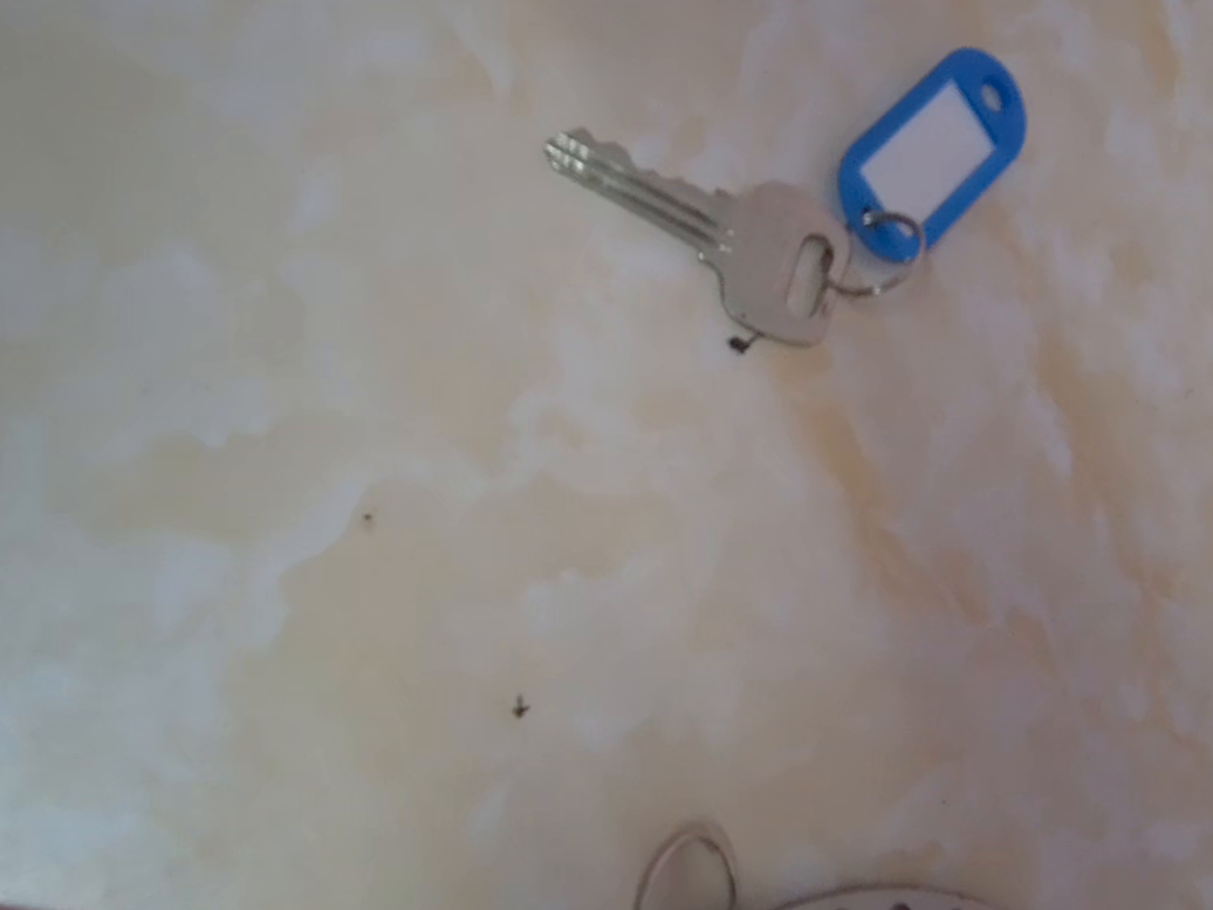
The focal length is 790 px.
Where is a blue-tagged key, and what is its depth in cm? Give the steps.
Pixel: (945, 138)
Opposite edges: (888, 110), (977, 198)
Size in pixels = sqrt((977 - 888)**2 + (198 - 110)**2) = 125 px
Actual size ~ 2.2 cm
Distance from the camera = focal length * actual size / size in pixels = 790 * 2.2 / 125 = 13.9 cm
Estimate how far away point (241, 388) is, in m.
0.111
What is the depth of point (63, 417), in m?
0.104
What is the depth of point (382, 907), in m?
0.112
